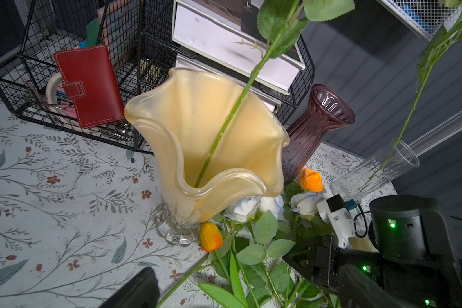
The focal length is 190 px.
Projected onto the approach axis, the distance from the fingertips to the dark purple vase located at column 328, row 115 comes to 26.2 cm.
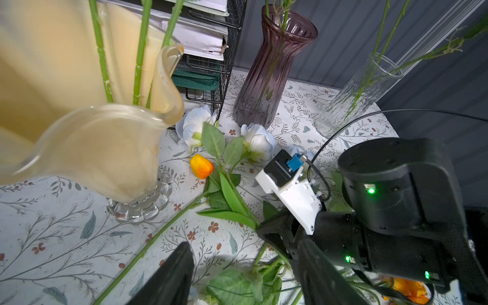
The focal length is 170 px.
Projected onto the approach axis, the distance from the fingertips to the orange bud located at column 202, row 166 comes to 19.2 cm.
